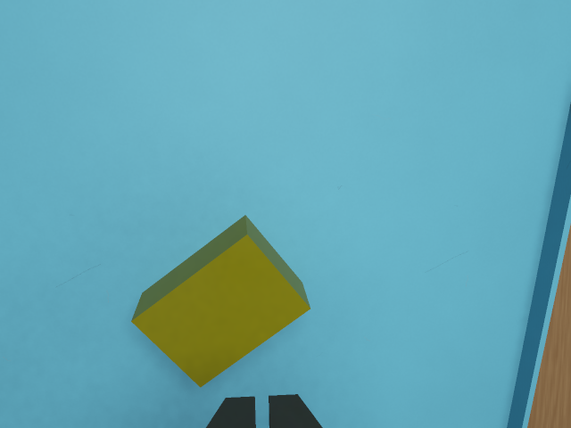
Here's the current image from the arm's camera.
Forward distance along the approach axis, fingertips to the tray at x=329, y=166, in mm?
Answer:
63 mm ahead.
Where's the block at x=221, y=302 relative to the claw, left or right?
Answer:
Confirmed: left.
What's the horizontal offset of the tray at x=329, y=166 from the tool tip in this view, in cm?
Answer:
Should be 2.5 cm right.
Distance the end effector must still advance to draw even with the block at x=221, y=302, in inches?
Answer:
Looks like 1.7 in.
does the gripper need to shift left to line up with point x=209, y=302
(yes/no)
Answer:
Yes.
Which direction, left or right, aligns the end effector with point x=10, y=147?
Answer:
Easy: left.
